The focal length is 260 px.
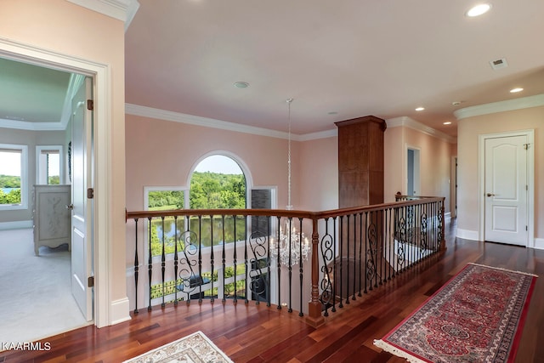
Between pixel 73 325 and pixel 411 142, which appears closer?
pixel 73 325

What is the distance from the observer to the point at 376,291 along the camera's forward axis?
297 cm

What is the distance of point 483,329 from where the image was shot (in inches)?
84.8

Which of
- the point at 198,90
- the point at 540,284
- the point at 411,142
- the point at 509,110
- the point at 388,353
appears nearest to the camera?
the point at 388,353

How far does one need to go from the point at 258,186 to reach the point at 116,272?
507 centimetres

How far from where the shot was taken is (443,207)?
194 inches

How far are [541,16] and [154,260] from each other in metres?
6.45

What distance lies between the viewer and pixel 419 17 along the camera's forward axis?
7.67ft

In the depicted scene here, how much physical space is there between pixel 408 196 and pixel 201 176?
15.3 ft

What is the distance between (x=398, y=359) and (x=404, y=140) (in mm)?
5352

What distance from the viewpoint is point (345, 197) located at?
6387 mm

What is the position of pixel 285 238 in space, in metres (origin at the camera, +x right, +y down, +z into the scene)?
(0.27, 1.18, 5.36)

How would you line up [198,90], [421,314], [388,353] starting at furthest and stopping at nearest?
[198,90] > [421,314] > [388,353]

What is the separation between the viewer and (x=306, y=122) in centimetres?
650

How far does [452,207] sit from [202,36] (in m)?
9.50

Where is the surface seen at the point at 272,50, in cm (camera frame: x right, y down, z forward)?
(0, -147, 290)

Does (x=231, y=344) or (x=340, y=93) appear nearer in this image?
(x=231, y=344)

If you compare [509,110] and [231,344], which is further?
[509,110]

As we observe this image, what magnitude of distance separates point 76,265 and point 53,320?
19.9 inches

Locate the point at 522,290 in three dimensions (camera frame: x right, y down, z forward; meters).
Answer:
(2.78, 1.21, 2.87)

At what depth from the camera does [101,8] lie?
2090mm

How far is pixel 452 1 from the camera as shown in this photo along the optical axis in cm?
214

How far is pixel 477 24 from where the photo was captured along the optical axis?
245cm
